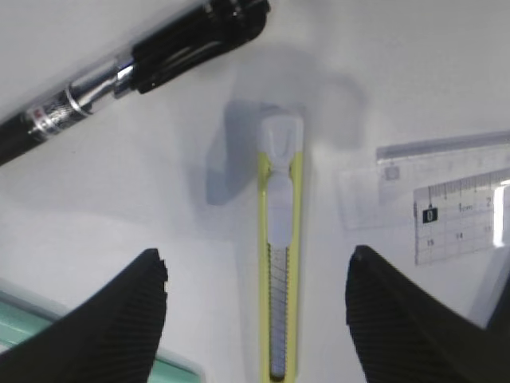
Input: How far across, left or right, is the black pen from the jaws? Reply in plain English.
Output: It comes to 0.010 m to the left.
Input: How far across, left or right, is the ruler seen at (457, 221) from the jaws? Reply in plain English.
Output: It comes to 0.067 m to the right.
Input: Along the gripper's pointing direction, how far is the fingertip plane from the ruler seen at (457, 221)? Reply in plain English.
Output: The ruler seen at (457, 221): 0.009 m.
